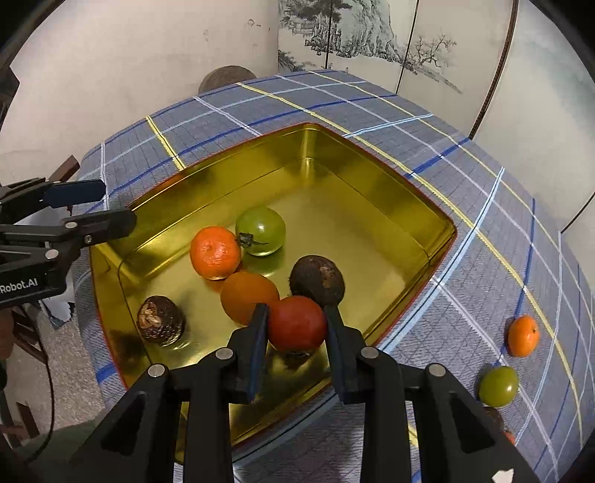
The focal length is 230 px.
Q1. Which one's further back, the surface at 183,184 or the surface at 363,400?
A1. surface at 183,184

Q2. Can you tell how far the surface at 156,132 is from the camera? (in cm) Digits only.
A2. 29.1

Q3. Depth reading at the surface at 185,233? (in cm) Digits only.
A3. 18.3

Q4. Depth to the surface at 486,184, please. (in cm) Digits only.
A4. 26.3

